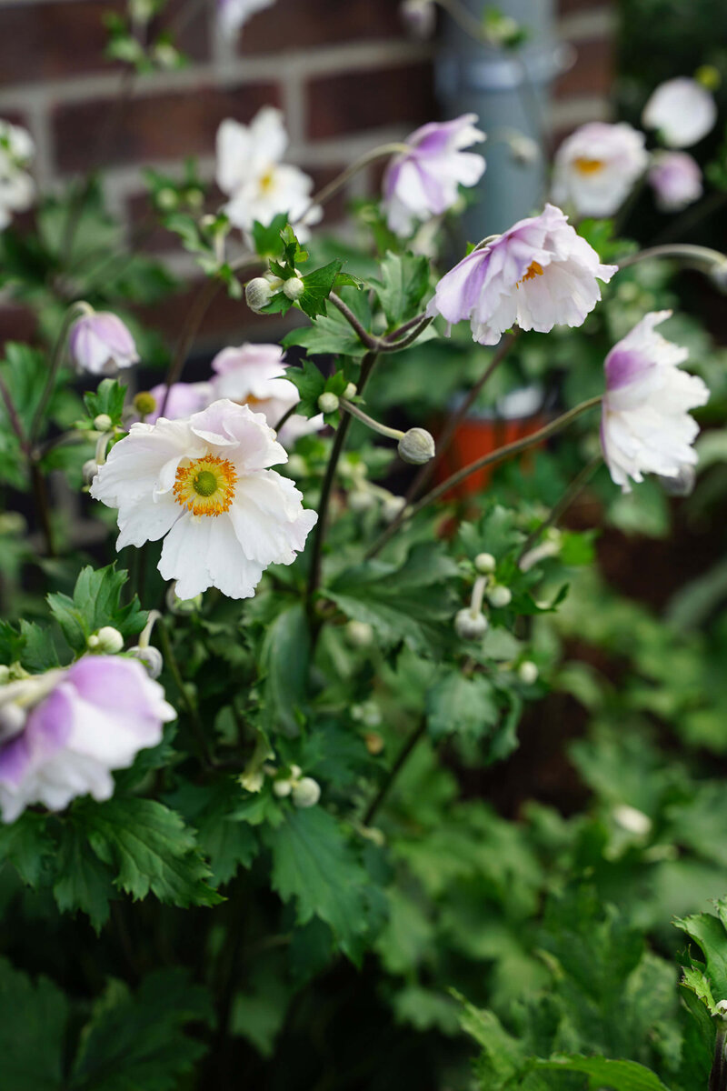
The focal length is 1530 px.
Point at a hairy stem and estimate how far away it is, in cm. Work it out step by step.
Location: (486, 463)
Edges: (366, 555), (600, 395)
Apparent size = √((600 - 366)² + (555 - 395)²) = 283 px
Physical size ≈ 10.1 cm
Depth = focal length · physical size / apparent size = 1530 · 10.1 / 283 = 54.6 cm
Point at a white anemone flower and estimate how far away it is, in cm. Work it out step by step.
Location: (206, 498)
Edges: (116, 444), (295, 551)
Apparent size = √((295 - 116)² + (551 - 444)²) = 209 px
Physical size ≈ 6.5 cm
Depth = focal length · physical size / apparent size = 1530 · 6.5 / 209 = 47.6 cm
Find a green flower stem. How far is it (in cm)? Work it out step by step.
Location: (329, 485)
Edges: (310, 612), (371, 353)
Apparent size = √((371 - 310)² + (612 - 353)²) = 266 px
Physical size ≈ 9.3 cm
Depth = focal length · physical size / apparent size = 1530 · 9.3 / 266 = 53.5 cm
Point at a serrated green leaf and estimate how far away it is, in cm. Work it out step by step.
Location: (320, 873)
Edges: (285, 811), (356, 947)
Apparent size = √((356 - 285)² + (947 - 811)²) = 153 px
Physical size ≈ 5.4 cm
Depth = focal length · physical size / apparent size = 1530 · 5.4 / 153 = 54.0 cm
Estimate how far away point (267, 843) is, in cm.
53.9
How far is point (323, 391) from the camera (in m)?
0.505
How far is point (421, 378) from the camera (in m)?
0.787
